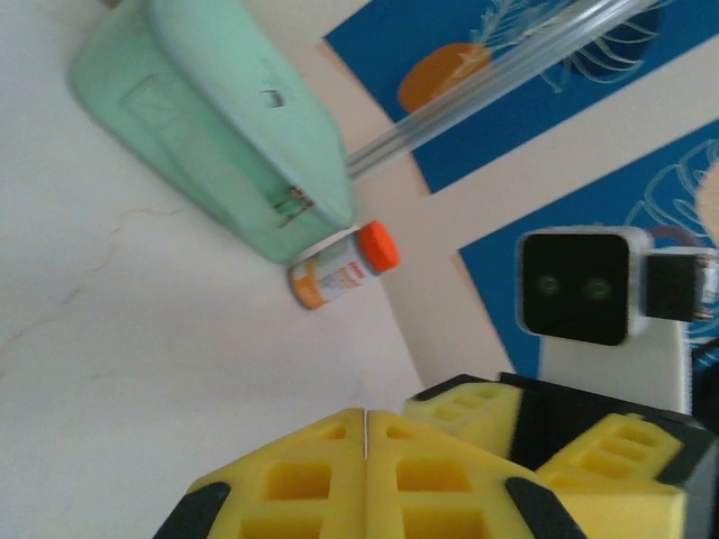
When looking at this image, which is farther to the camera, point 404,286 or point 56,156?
point 404,286

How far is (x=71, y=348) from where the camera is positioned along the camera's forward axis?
230 mm

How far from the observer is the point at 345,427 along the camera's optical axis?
0.082m

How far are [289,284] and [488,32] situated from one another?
0.500 metres

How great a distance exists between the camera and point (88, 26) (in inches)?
14.52

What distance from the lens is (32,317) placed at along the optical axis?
220 millimetres

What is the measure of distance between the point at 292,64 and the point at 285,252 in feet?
0.980

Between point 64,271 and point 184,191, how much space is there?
0.459 ft

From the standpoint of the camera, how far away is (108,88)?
12.25 inches

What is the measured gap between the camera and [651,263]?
0.494 feet

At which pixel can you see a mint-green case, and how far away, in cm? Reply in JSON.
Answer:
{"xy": [215, 125], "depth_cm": 32.9}

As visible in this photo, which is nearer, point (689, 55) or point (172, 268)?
point (172, 268)

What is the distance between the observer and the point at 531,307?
0.176 meters

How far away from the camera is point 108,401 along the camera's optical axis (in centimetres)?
23.4

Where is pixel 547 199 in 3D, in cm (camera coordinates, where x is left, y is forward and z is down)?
(-29.5, 69.2, -10.9)

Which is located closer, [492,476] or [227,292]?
[492,476]

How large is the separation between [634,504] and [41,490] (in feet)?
0.733

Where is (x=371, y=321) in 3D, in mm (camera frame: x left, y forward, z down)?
(-15, 613, 73)
